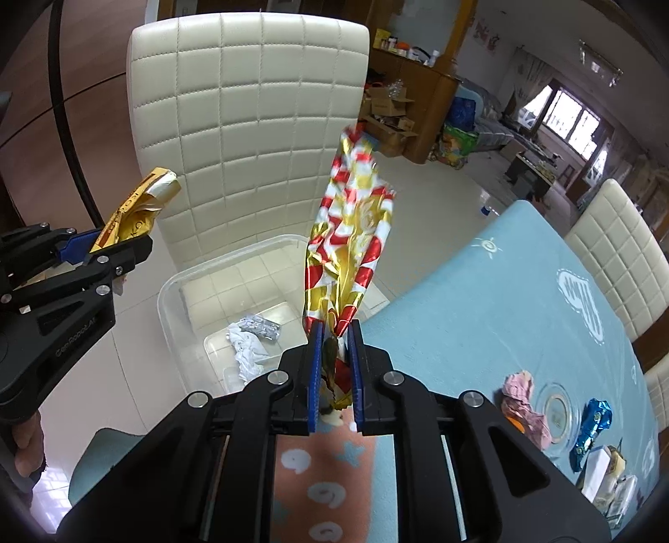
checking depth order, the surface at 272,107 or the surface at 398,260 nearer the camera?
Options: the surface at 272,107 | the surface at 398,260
the surface at 272,107
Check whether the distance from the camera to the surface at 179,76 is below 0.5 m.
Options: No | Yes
Yes
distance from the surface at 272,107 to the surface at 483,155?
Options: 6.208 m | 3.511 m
3.511 m
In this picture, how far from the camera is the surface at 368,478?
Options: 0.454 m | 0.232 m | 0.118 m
0.118 m
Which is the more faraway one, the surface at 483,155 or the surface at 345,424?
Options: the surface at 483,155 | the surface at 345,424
the surface at 483,155
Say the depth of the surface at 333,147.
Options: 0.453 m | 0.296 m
0.453 m
